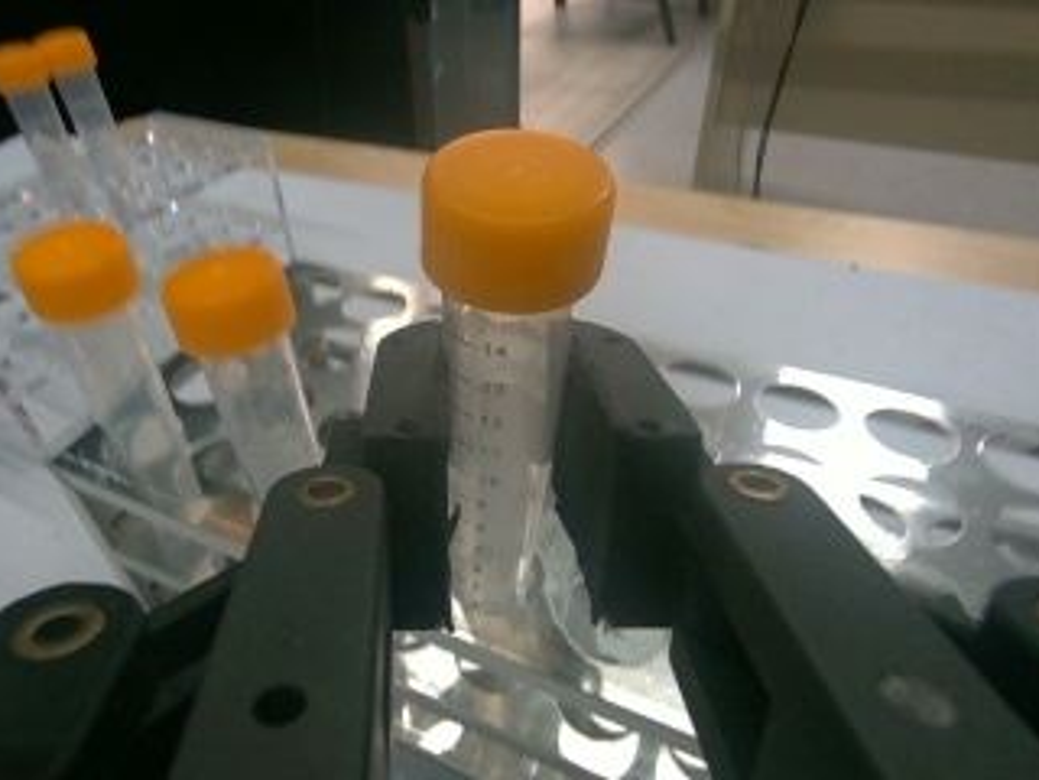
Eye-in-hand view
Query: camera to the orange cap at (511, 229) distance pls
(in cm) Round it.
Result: 6 centimeters.
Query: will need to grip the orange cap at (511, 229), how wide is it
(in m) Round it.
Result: 0.02 meters.
